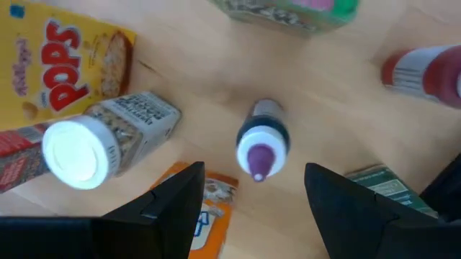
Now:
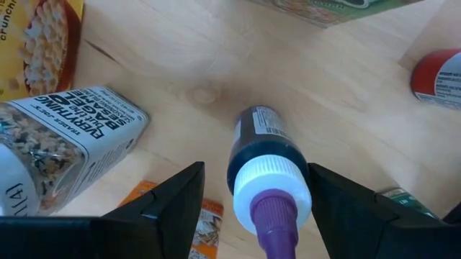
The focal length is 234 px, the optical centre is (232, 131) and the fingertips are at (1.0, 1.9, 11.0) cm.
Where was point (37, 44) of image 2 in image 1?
[108, 65]
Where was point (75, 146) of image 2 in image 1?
[137, 128]
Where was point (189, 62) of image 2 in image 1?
[210, 71]
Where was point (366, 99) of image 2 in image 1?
[347, 92]
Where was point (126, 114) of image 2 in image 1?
[165, 110]
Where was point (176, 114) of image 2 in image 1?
[201, 109]
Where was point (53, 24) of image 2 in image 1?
[117, 52]
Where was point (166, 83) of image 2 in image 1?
[193, 87]
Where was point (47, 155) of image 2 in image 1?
[122, 133]
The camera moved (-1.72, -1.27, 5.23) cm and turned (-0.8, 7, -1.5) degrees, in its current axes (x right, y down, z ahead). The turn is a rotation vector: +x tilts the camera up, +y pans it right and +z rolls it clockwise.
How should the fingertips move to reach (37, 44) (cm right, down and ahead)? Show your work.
Same point in image 1: (108, 65)
Lens distortion: small
Corrected for the turn = (108, 65) rotated by (0.8, -7, 1.5) degrees = (70, 52)
Parallax in x = 70 - 37 = 33 px
Pixels from centre = 70 - 232 = -162 px
Depth = (focal length × move right - pixels from centre × move ahead) / parallax = (234 × (-1.72) - (-162) × 5.23) / 33 = (-402.48 - (-847.26)) / 33 = 444.78 / 33 = 13.5 cm
Right of the camera ≈ -11.4 cm
Down from the camera ≈ -5.1 cm
From the fingertips = (right, down, depth) - fingertips = (-11.4, -5.1, 13.5) - (1.0, 1.9, 11.0) = (-12.4, -7.0, 2.5) cm
Is that point where the fingertips would close? no
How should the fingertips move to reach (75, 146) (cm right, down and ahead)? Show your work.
Same point in image 1: (137, 128)
Lens distortion: small
Corrected for the turn = (137, 128) rotated by (0.8, -7, 1.5) degrees = (102, 121)
Parallax in x = 102 - 75 = 27 px
Pixels from centre = 102 - 232 = -130 px
Depth = (focal length × move right - pixels from centre × move ahead) / parallax = (234 × (-1.72) - (-130) × 5.23) / 27 = (-402.48 - (-679.9)) / 27 = 277.42 / 27 = 10.3 cm
Right of the camera = (x - centre x) × depth / focal length = (75 - 232) × 10.3 / 234 = -6.9 cm
Down from the camera = (y - centre y) × depth / focal length = (146 - 131) × 10.3 / 234 = 0.7 cm
From the fingertips = (right, down, depth) - fingertips = (-6.9, 0.7, 10.3) - (1.0, 1.9, 11.0) = (-7.9, -1.2, -0.7) cm
Is that point where the fingertips would close? no
